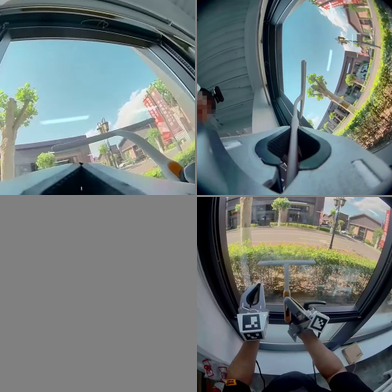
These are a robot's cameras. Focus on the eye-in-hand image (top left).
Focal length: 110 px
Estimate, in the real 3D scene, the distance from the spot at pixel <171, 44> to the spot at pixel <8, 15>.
approximately 76.1 cm
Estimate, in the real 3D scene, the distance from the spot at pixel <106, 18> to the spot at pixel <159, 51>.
approximately 35.8 cm
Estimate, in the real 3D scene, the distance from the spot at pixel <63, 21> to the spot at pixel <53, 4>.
approximately 7.2 cm
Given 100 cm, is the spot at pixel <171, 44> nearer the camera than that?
yes
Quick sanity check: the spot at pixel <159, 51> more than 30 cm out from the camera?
yes
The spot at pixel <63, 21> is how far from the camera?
approximately 37.1 cm
